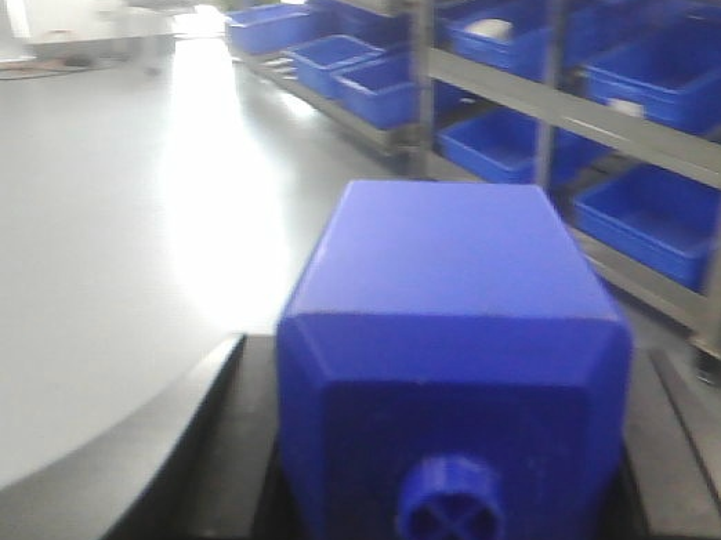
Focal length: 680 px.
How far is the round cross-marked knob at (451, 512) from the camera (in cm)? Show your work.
Real size: about 1.2 cm
Edges: (399, 512), (502, 512)
Size in the image = 502 - 399 = 103 px
Distance from the camera = focal length * real size / size in the image = 680 * 1.2 / 103 = 7.9 cm
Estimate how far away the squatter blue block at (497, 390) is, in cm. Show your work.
Real size: about 4.2 cm
Edges: (279, 384), (624, 394)
Size in the image = sqrt((624 - 279)^2 + (394 - 384)^2) = 345 px
Distance from the camera = focal length * real size / size in the image = 680 * 4.2 / 345 = 8.3 cm
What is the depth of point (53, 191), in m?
2.642
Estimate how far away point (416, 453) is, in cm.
8.0
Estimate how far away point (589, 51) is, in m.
2.225
